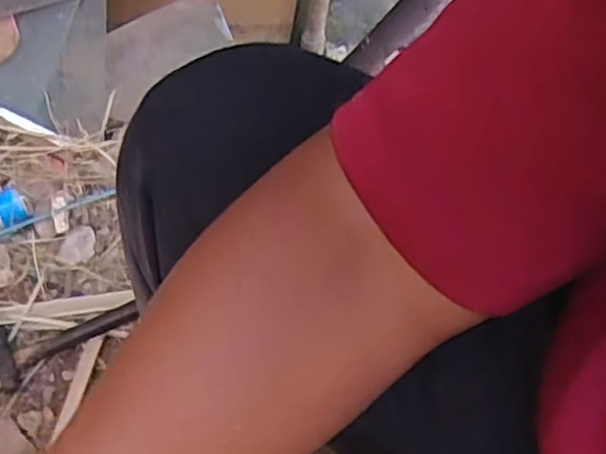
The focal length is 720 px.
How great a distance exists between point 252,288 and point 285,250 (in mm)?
19

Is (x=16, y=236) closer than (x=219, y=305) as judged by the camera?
No

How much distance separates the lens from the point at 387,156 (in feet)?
0.922

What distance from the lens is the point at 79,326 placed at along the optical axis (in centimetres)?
75.1

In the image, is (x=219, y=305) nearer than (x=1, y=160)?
Yes

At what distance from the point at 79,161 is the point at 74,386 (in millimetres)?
293

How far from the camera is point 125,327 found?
0.767m

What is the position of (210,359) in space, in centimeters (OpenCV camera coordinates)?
(-3.6, 5.1, 27.6)

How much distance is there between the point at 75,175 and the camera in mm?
870

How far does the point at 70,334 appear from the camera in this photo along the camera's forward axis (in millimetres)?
749

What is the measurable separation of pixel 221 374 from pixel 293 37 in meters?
0.885

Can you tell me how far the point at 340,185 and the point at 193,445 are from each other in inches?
4.63

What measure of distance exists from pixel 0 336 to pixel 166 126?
484 mm

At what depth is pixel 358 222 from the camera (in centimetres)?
28.2

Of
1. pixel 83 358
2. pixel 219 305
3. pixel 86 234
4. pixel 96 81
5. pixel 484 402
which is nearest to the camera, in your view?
pixel 219 305

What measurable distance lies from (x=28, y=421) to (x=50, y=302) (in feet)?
0.459

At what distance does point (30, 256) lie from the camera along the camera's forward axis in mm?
817

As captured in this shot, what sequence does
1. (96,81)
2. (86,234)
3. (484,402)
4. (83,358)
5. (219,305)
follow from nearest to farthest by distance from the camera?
1. (219,305)
2. (484,402)
3. (83,358)
4. (86,234)
5. (96,81)

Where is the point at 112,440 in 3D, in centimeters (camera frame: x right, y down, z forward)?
(-7.7, 8.6, 28.4)

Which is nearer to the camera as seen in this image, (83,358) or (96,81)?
(83,358)

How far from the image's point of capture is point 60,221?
843 millimetres

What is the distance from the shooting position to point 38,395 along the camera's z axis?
0.727 meters

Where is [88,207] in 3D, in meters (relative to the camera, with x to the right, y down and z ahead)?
(-0.261, -0.023, 0.858)
